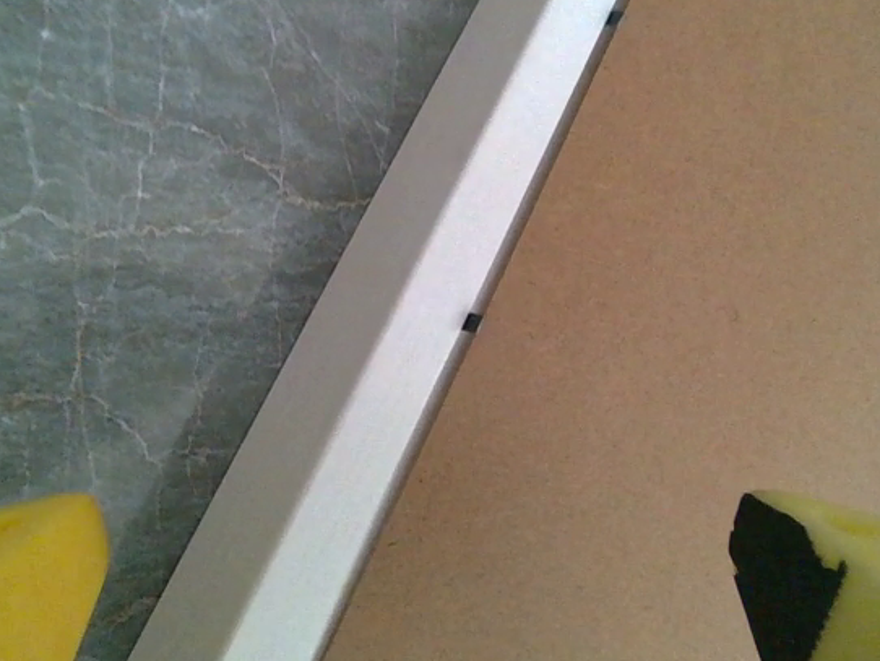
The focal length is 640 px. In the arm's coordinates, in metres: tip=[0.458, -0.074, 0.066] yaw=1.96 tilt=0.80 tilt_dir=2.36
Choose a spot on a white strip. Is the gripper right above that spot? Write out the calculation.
White strip: pixel (518, 60)
Where the gripper would land: (272, 445)
Offset right in the image: about 0.057 m
Offset up in the image: about 0.075 m
Image right, in the arm's axes = (cos(yaw), sin(yaw)) = (cos(1.96), sin(1.96)) = (-0.379, 0.925)
Image up, in the arm's axes = (-sin(yaw), cos(yaw)) = (-0.925, -0.379)
Move = offset right * image right + offset up * image up = 0.057 * (-0.379, 0.925) + 0.075 * (-0.925, -0.379) = (-0.091, 0.024) m
New position = tip + move = (0.458, -0.074) + (-0.091, 0.024) = (0.367, -0.050) m
Distance to move = sqrt((-0.091)^2 + 0.024^2) = 0.094 m
Lined up (within 0.02 m)? 0.094 >= 0.02, so no
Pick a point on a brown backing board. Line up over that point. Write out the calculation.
Brown backing board: pixel (710, 327)
Where the gripper would land: (272, 445)
Offset right in the image: about 0.094 m
Offset up in the image: about 0.014 m
Image right, in the arm's axes = (cos(yaw), sin(yaw)) = (cos(1.96), sin(1.96)) = (-0.379, 0.925)
Image up, in the arm's axes = (-sin(yaw), cos(yaw)) = (-0.925, -0.379)
Move = offset right * image right + offset up * image up = 0.094 * (-0.379, 0.925) + 0.014 * (-0.925, -0.379) = (-0.049, 0.082) m
New position = tip + move = (0.458, -0.074) + (-0.049, 0.082) = (0.409, 0.008) m
Distance to move = sqrt((-0.049)^2 + 0.082^2) = 0.096 m
Lined up before moving (within 0.02 m)? 0.096 >= 0.02, so no
